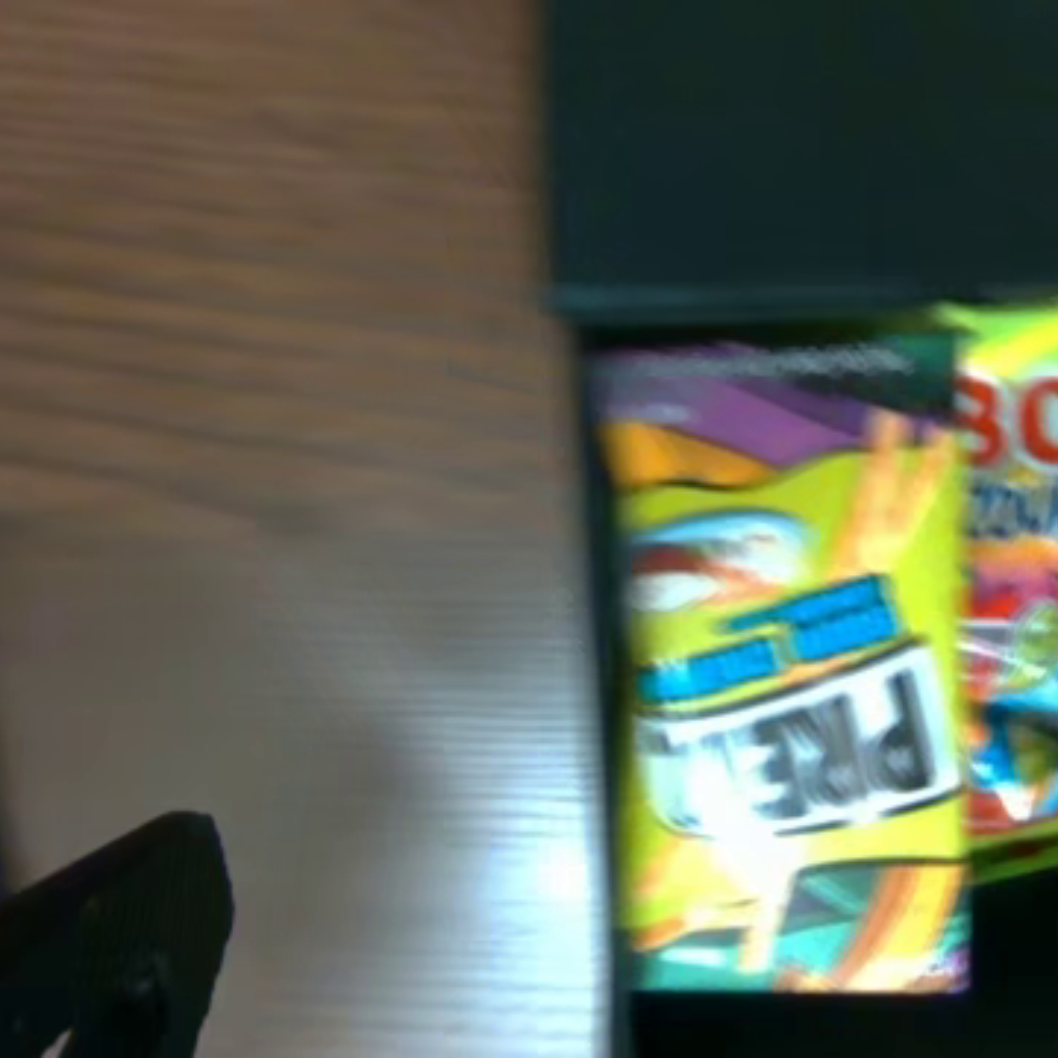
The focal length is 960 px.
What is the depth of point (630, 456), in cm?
18.8
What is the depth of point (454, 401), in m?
0.248
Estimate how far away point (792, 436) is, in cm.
18.8
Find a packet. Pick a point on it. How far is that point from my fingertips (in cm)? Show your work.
Where the fingertips would meet: at (628, 868), depth ≈ 9.5 cm
Packet: at (780, 445), depth ≈ 18.8 cm
Ahead = object depth − fingertip depth = 18.8 − 9.5 = 9.3 cm
Right of the fingertips ≈ 2.9 cm
Down from the fingertips ≈ -5.1 cm
Straight-line distance = √(ahead² + right² + down²) = √(9.3² + 2.9² + (-5.1)²) = 11.0 cm
